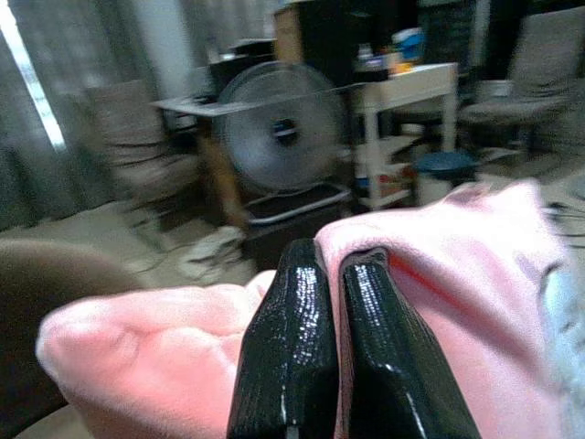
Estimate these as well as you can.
sensor-to-point (x=79, y=253) distance: 69.8 cm
point (x=186, y=402) z distance from camera: 11.8 cm
closer to camera (point (x=404, y=305) vs point (x=493, y=389)): point (x=404, y=305)
direct distance point (x=404, y=305)–point (x=79, y=253): 76.0 cm
point (x=512, y=349) distance from viewpoint: 10.7 cm
